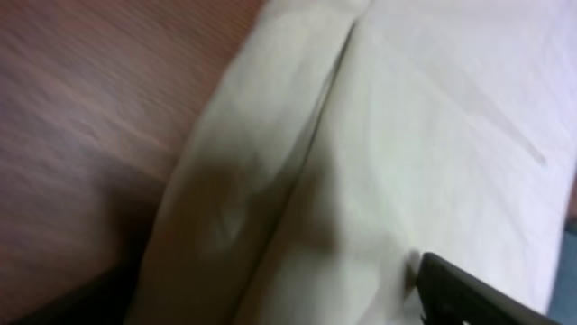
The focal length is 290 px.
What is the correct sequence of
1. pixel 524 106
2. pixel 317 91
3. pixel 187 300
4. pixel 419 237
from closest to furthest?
pixel 187 300 < pixel 317 91 < pixel 419 237 < pixel 524 106

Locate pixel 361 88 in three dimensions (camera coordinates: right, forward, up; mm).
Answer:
(31, 123, 32)

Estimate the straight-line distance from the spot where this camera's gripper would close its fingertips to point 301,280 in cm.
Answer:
1.3

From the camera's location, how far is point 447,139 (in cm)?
14.8

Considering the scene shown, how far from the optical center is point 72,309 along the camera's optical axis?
2.38 inches

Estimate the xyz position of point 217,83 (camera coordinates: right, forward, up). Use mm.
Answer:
(-27, 109, 30)

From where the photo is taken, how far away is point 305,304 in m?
0.103

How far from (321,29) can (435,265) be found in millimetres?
95

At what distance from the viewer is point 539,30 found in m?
0.184

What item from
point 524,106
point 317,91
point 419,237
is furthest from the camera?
point 524,106

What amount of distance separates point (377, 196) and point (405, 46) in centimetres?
7.0

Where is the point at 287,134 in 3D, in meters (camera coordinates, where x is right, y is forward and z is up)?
(-0.001, 0.110, 0.011)

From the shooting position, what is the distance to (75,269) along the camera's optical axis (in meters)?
0.092

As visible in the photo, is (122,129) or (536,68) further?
(536,68)

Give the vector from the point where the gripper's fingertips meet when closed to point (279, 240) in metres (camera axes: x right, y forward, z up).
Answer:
(-0.002, 0.010, 0.006)

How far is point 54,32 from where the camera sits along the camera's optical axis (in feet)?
0.297

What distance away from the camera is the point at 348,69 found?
0.395 ft

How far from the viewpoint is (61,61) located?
9.1 centimetres

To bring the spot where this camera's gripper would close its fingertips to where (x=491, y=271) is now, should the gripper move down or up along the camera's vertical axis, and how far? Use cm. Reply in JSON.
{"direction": "down", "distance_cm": 2.7}

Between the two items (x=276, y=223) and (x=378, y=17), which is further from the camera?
(x=378, y=17)

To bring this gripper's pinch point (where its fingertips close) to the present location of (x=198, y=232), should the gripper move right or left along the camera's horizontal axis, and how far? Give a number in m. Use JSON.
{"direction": "left", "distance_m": 0.029}

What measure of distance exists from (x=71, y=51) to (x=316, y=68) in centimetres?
8.4

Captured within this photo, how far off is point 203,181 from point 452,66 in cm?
13.5

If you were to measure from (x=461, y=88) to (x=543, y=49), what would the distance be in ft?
0.287

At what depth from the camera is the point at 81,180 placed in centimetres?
9.3

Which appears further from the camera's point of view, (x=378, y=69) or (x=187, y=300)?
(x=378, y=69)

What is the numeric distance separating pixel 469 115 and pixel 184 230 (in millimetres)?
151
